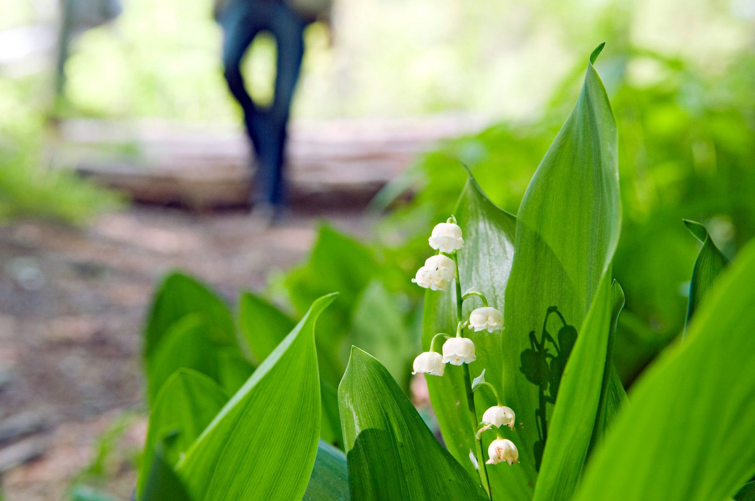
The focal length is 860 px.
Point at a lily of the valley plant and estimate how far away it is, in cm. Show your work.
Pixel: (466, 346)
Endpoints: (436, 226), (488, 496)
Size in pixels = √((488 - 436)² + (496 - 226)²) = 275 px
True size ≈ 7.3 cm
Distance from the camera = focal length × true size / size in pixels = 860 × 7.3 / 275 = 22.8 cm
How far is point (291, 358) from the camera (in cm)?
21.7
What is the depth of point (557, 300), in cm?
23.1
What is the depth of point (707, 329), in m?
0.17
